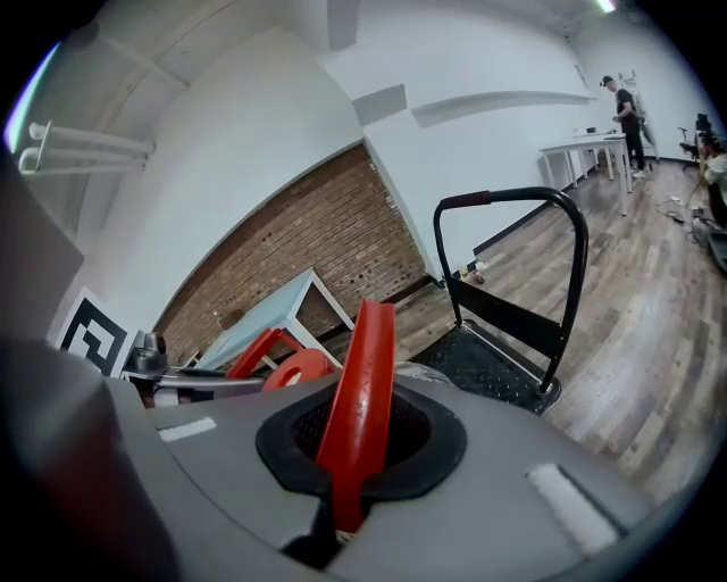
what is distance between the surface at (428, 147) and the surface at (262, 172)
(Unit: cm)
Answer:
125.4 centimetres
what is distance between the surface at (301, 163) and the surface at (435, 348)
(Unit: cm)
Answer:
149.6 centimetres
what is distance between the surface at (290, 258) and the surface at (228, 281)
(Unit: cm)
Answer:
70.4 centimetres
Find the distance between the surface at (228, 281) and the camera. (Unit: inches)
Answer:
55.3 inches
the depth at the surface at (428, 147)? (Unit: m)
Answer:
1.030 metres
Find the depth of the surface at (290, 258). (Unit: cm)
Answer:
141.1 centimetres
